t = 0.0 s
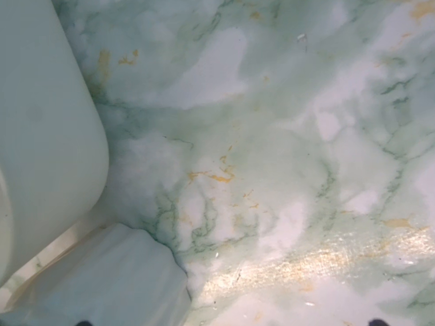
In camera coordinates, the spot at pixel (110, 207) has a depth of 196 mm.
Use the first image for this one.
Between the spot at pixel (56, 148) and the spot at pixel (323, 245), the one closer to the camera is the spot at pixel (56, 148).
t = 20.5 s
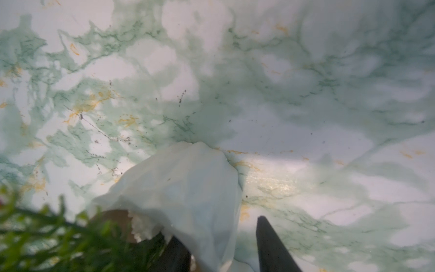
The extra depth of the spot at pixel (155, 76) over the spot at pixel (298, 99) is 21 mm.
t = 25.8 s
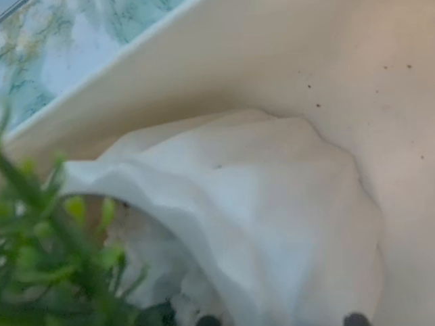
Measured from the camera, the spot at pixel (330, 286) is 108 mm away.
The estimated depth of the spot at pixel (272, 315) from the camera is 96 mm.
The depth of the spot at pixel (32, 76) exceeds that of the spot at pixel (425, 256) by 83 mm.
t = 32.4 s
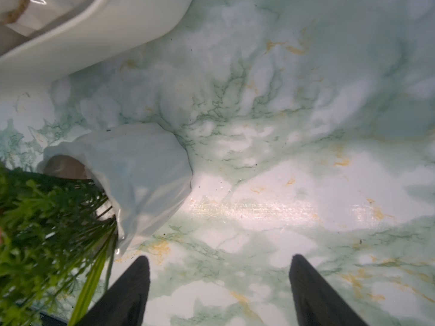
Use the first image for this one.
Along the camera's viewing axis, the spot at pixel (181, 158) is 174 mm out.
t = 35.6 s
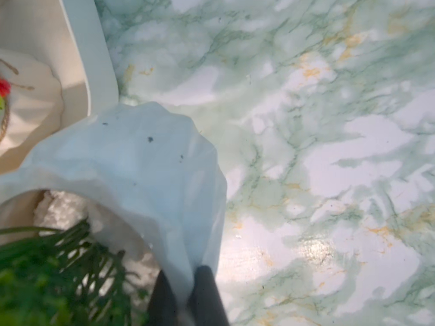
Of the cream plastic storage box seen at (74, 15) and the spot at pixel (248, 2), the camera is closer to the cream plastic storage box seen at (74, 15).
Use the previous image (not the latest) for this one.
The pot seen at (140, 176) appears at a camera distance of 137 mm.
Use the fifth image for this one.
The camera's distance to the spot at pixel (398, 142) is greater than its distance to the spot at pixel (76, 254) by 171 mm.
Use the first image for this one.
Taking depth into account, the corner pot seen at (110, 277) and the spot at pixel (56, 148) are 66 mm apart.
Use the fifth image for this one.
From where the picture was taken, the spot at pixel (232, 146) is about 270 mm away.
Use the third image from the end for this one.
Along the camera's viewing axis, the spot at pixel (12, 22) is 235 mm out.
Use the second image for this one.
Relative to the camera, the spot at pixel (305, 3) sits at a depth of 109 mm.
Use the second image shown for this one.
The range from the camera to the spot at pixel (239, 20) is 120 mm.
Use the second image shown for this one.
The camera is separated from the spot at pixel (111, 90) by 157 mm.
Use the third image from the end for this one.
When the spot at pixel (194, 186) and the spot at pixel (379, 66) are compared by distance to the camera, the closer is the spot at pixel (194, 186).
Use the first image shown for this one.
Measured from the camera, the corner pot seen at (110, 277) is 153 mm away.
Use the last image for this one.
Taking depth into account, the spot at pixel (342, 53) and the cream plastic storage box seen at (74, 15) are 215 mm apart.
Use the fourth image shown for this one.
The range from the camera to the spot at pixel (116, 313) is 77 mm.
